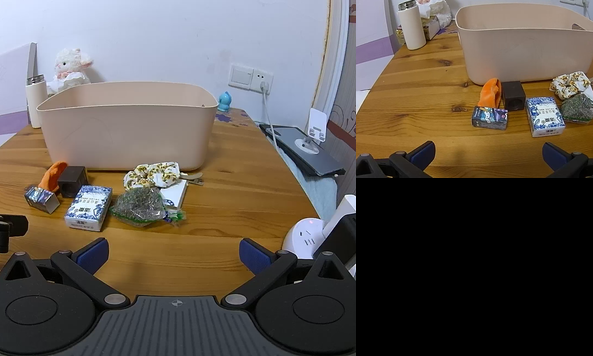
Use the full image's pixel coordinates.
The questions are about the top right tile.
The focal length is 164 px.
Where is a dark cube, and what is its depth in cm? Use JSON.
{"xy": [513, 95], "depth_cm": 24.4}
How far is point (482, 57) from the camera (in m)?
0.25
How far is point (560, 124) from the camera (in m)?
0.21
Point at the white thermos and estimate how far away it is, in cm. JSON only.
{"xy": [412, 26], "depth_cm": 39.4}
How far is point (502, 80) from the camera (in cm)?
29.3
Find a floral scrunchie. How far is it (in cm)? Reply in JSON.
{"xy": [569, 84], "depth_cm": 27.4}
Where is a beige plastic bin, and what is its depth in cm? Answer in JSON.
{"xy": [529, 48], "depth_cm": 24.3}
